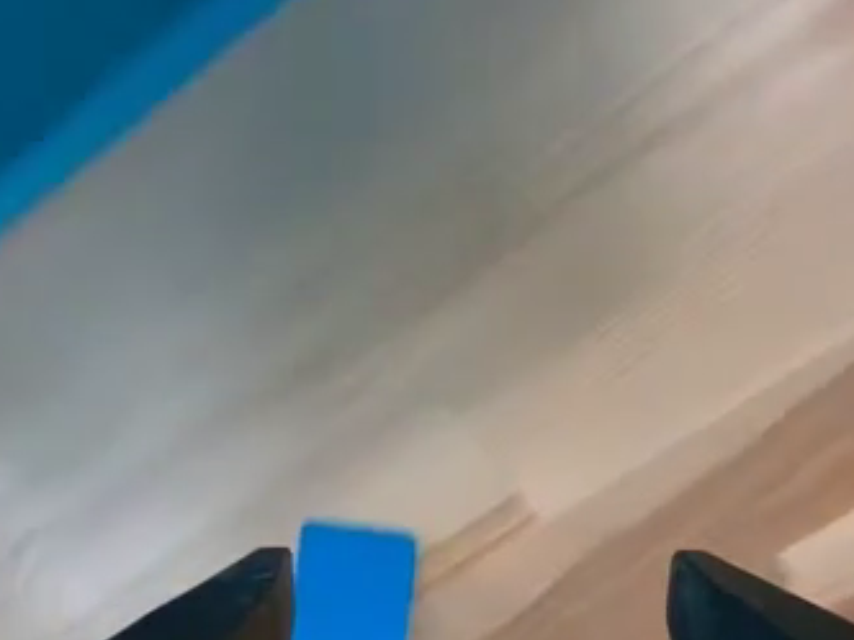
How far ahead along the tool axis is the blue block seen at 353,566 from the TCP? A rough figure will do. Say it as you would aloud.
nine centimetres

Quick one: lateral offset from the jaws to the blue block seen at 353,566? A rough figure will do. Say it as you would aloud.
left by three centimetres

